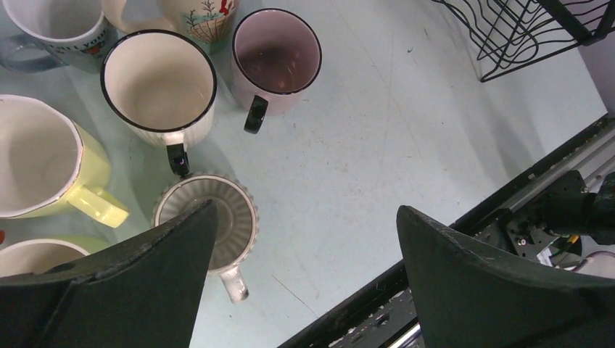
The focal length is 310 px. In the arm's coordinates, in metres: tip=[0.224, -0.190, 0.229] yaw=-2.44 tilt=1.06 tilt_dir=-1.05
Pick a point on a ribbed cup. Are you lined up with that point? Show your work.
Ribbed cup: at (236, 217)
Going straight down, the gripper lands at: (259, 217)
Gap right in the image ≈ -0.020 m
Gap up in the image ≈ 0.000 m
Image right, in the arm's axes = (cos(yaw), sin(yaw)) = (cos(-2.44), sin(-2.44)) = (-0.764, -0.645)
Image up, in the arm's axes = (-sin(yaw), cos(yaw)) = (0.645, -0.764)
Move = gap right * image right + gap up * image up = -0.020 * (-0.764, -0.645) + 0.000 * (0.645, -0.764) = (0.015, 0.013) m
New position = tip + move = (0.224, -0.190) + (0.015, 0.013) = (0.239, -0.177) m
Length of the move = sqrt(0.015^2 + 0.013^2) = 0.01985 m
Lined up (within 0.02 m)? 0.01985 < 0.02, so yes
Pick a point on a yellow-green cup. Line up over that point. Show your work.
Yellow-green cup: at (37, 156)
Going straight down, the gripper lands at: (259, 217)
Gap right in the image ≈ -0.198 m
Gap up in the image ≈ 0.056 m
Image right, in the arm's axes = (cos(yaw), sin(yaw)) = (cos(-2.44), sin(-2.44)) = (-0.764, -0.645)
Image up, in the arm's axes = (-sin(yaw), cos(yaw)) = (0.645, -0.764)
Move = gap right * image right + gap up * image up = -0.198 * (-0.764, -0.645) + 0.056 * (0.645, -0.764) = (0.187, 0.085) m
New position = tip + move = (0.224, -0.190) + (0.187, 0.085) = (0.411, -0.105) m
Length of the move = sqrt(0.187^2 + 0.085^2) = 0.205 m
Lined up before moving (within 0.02 m)? 0.205 >= 0.02, so no
